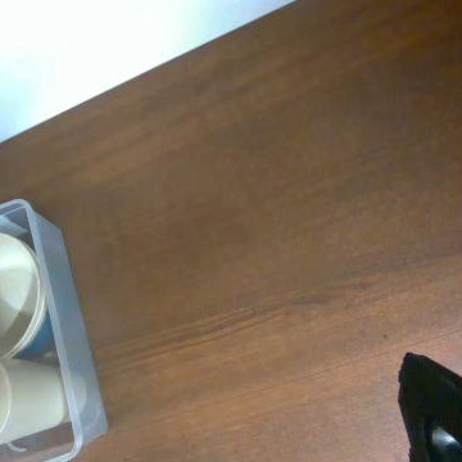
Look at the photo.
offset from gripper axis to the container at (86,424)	left 10.4cm; down 32.6cm
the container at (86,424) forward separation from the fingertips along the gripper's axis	26.5cm
